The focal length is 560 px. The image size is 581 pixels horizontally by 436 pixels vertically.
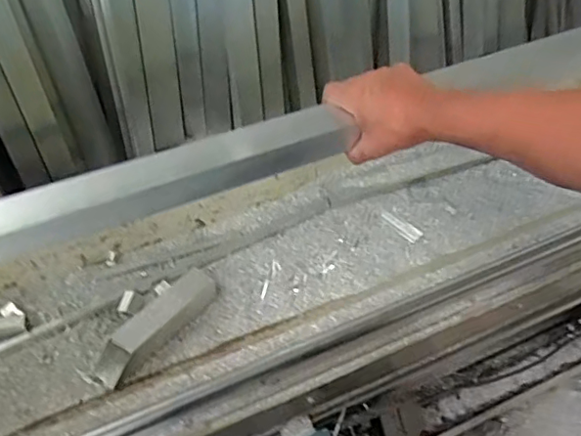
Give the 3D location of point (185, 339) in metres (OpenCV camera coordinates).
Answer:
(-0.179, 0.208, 0.960)

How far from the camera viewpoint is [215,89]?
5.717 feet

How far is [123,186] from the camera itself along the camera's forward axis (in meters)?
0.521

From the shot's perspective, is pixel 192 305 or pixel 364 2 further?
pixel 364 2

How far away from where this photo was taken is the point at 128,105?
1596mm

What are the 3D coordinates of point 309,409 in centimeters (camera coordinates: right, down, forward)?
(2.9, 29.4, 86.6)

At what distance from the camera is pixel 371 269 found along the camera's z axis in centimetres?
103.9

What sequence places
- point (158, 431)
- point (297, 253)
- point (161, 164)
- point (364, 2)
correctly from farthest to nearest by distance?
point (364, 2), point (297, 253), point (158, 431), point (161, 164)

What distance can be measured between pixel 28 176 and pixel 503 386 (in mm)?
1294

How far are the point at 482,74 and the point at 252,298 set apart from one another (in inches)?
21.33

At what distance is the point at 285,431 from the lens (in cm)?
88.4

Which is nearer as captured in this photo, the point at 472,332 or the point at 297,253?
the point at 472,332

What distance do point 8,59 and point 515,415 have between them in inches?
59.16

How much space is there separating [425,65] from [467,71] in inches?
54.77

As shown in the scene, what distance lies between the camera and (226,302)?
3.327 feet

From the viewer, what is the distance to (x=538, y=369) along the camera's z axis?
1.126 m

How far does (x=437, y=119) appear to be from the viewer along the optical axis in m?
0.523

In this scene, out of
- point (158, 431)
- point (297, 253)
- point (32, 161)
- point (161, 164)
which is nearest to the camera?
point (161, 164)

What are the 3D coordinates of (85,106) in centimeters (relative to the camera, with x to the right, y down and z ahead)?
(-55.4, -30.3, 152.0)

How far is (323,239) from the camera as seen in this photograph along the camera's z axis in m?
1.089

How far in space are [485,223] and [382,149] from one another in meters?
0.630

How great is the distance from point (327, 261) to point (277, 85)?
84.5 cm
